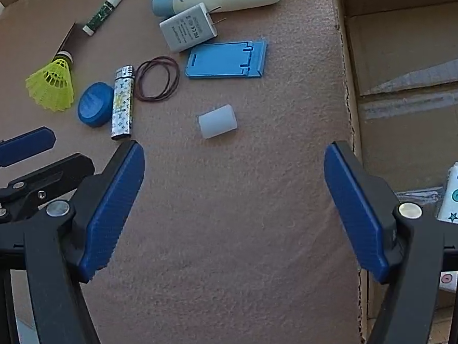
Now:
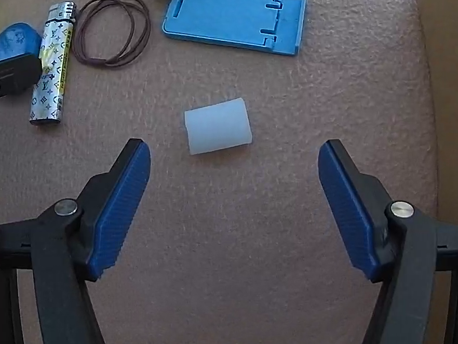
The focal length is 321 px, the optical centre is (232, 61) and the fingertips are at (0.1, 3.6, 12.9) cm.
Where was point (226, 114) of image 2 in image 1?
[221, 115]
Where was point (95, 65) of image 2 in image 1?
[149, 100]
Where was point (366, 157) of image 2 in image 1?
[305, 128]
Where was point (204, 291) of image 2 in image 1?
[215, 220]
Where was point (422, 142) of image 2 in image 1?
[344, 115]
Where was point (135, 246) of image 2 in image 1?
[176, 197]
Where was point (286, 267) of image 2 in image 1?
[261, 199]
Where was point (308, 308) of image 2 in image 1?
[277, 226]
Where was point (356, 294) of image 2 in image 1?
[309, 215]
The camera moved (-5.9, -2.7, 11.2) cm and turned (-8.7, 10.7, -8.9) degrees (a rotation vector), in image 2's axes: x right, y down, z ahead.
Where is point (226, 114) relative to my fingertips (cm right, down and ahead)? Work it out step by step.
Same point in image 1: (221, 115)
Lens distortion: small
With the camera's turn undone = (221, 115) rotated by (8.7, -10.7, 8.9) degrees = (156, 59)
Disparity in x = 156 - 226 = -70 px
Pixels from centre = 156 - 232 = -76 px
Depth = (focal length * move right - pixels from centre * move ahead) / disparity = (321 * (-5.9) - (-76) * 11.2) / (-70) = (-1893.9 - (-851.2)) / (-70) = -1042.7 / (-70) = 14.9 cm
Right of the camera = (x - centre x) * depth / focal length = (226 - 232) * 14.9 / 321 = -0.3 cm
Down from the camera = (y - centre y) * depth / focal length = (114 - 61) * 14.9 / 321 = 2.5 cm
From the fingertips = (right, down, depth) - fingertips = (-0.3, 2.5, 14.9) - (0.1, 3.6, 12.9) = (-0.4, -1.1, 2.0) cm
Between the fingers? no
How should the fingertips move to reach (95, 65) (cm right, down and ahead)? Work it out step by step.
Same point in image 1: (149, 100)
Lens distortion: small
With the camera's turn undone = (149, 100) rotated by (8.7, -10.7, 8.9) degrees = (80, 33)
Disparity in y = 33 - 65 = -32 px
Pixels from centre = 33 - 61 = -28 px
Depth = (focal length * move down - pixels from centre * move ahead) / disparity = (321 * (-2.7) - (-28) * 11.2) / (-32) = (-866.7 - (-313.6)) / (-32) = -553.1 / (-32) = 17.3 cm
Right of the camera: about -7.9 cm
Down from the camera: about 0.2 cm
From the fingertips = (right, down, depth) - fingertips = (-7.9, 0.2, 17.3) - (0.1, 3.6, 12.9) = (-8.0, -3.4, 4.4) cm
Between the fingers? no
